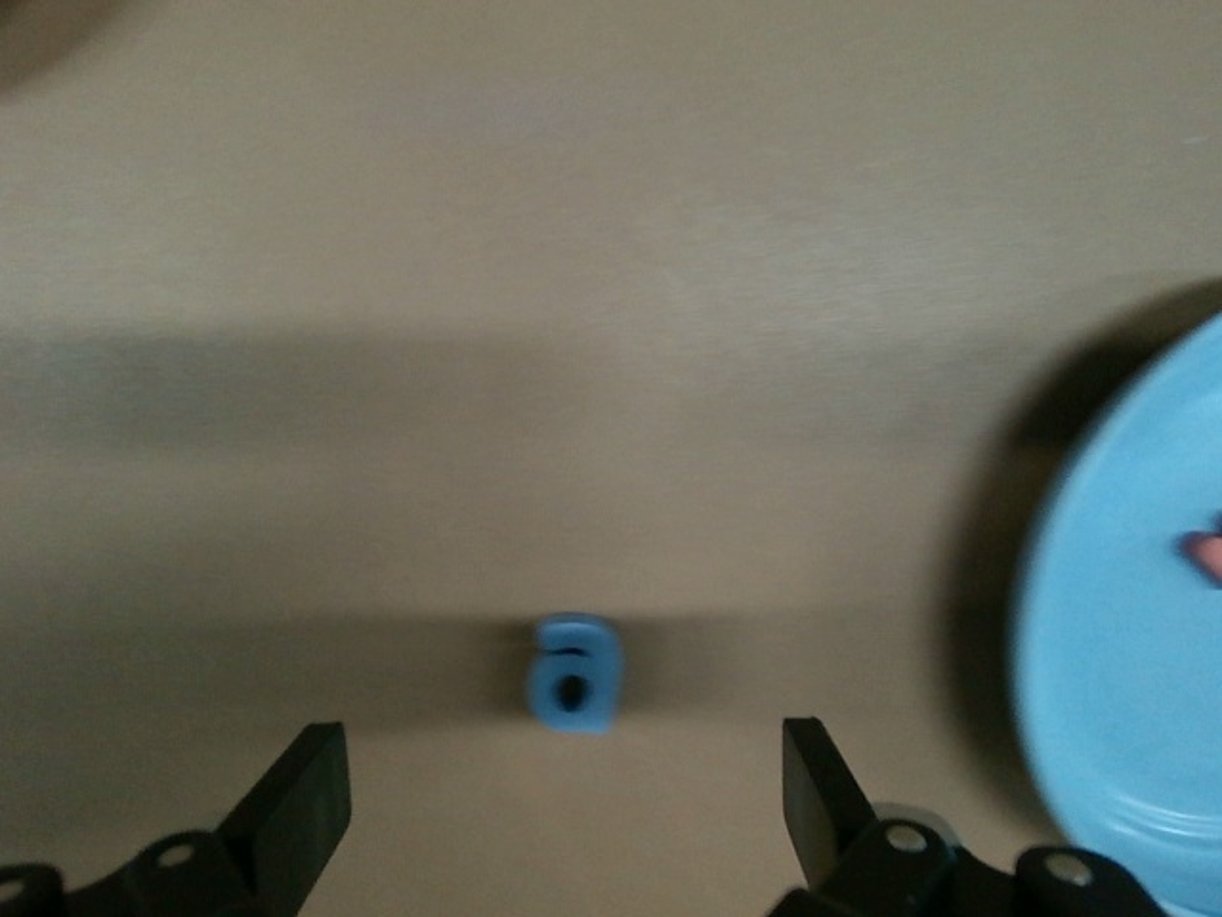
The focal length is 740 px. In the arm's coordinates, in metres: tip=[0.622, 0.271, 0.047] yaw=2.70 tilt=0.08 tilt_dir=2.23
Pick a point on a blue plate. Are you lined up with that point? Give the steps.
Blue plate: pixel (1117, 625)
Going straight down, the gripper lands at: (563, 654)
Error right in the picture ≈ 0.166 m
Error up in the picture ≈ 0.000 m
Picture right, in the arm's axes = (cos(yaw), sin(yaw)) = (cos(2.70), sin(2.70)) = (-0.904, 0.427)
Picture up, in the arm's axes = (-sin(yaw), cos(yaw)) = (-0.427, -0.904)
Move = error right · picture right + error up · picture up = 0.166 · (-0.904, 0.427) + 0.000 · (-0.427, -0.904) = (-0.150, 0.071) m
Target = tip + move = (0.622, 0.271) + (-0.150, 0.071) = (0.472, 0.342) m
Distance to move = √((-0.150)² + 0.071²) = 0.166 m
Lined up (within 0.02 m)? 0.166 ≥ 0.02, so no
